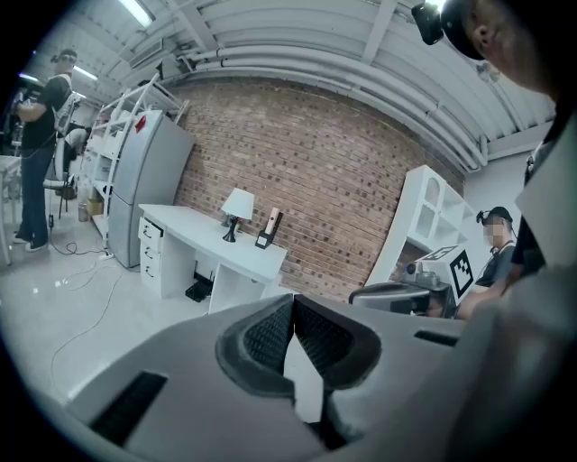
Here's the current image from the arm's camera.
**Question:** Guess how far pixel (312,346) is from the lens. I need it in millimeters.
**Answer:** It's about 81 mm away.

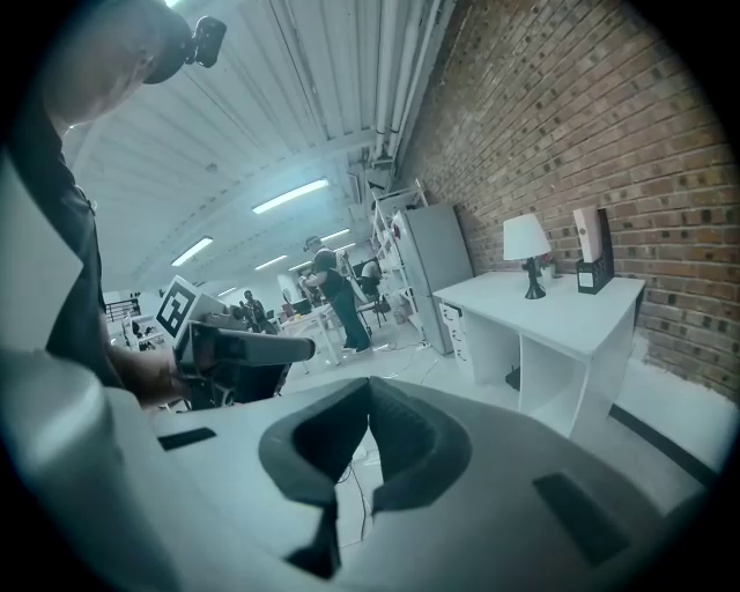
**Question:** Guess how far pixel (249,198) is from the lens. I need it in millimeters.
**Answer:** It's about 2228 mm away.

